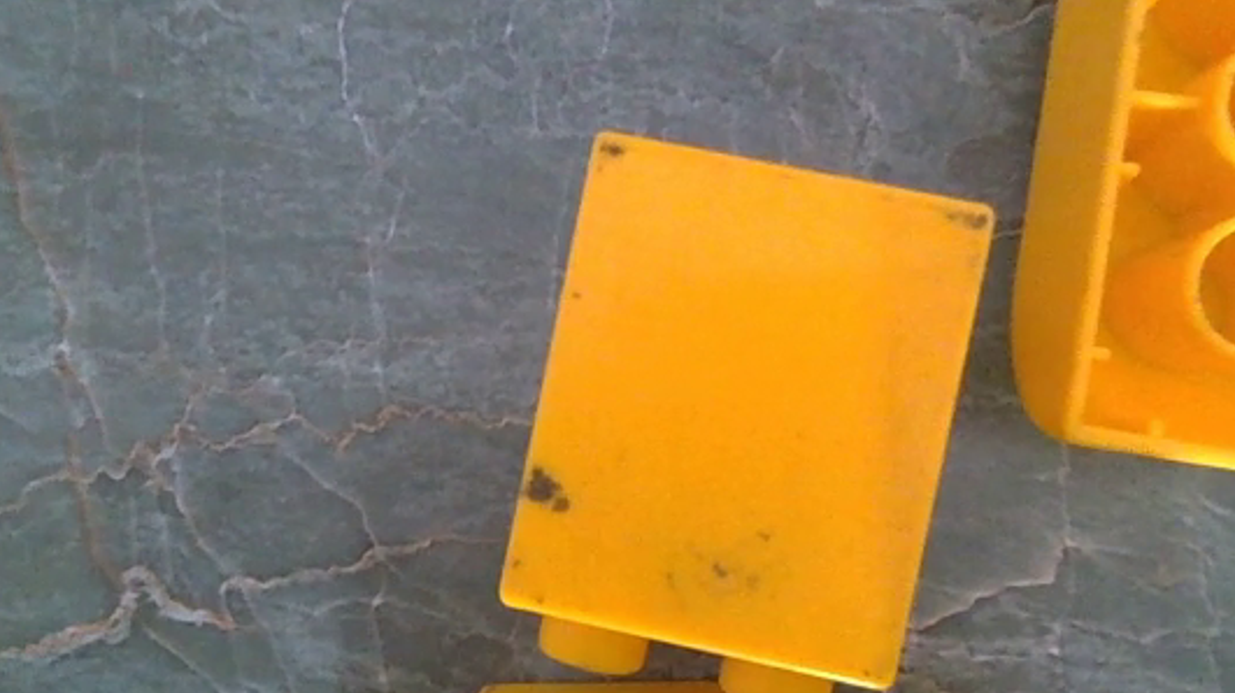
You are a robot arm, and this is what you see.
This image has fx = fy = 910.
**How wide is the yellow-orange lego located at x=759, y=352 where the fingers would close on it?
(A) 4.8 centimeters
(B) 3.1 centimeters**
(B) 3.1 centimeters

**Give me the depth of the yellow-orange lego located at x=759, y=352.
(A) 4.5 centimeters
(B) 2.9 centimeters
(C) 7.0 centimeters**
(C) 7.0 centimeters

